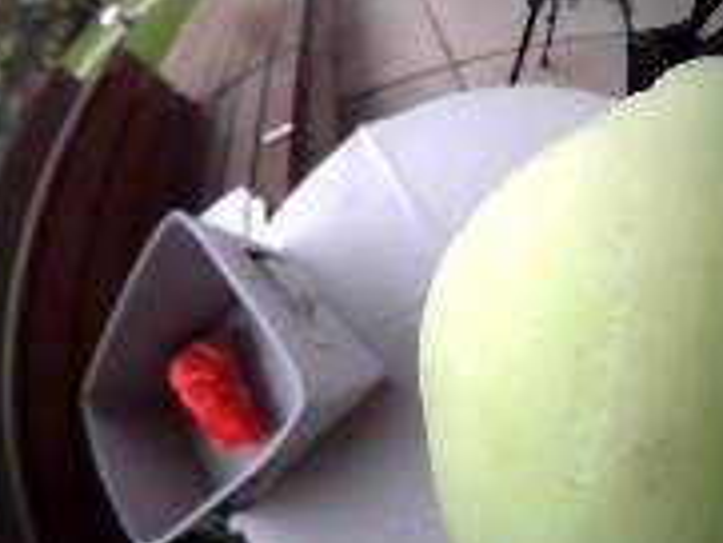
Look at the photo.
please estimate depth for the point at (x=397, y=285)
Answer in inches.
13.2
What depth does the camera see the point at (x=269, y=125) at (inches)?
39.8
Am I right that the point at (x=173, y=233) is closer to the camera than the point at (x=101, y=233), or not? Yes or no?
yes
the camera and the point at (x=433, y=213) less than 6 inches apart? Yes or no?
no
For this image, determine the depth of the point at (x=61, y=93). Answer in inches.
33.0
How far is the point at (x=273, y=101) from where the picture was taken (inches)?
41.3
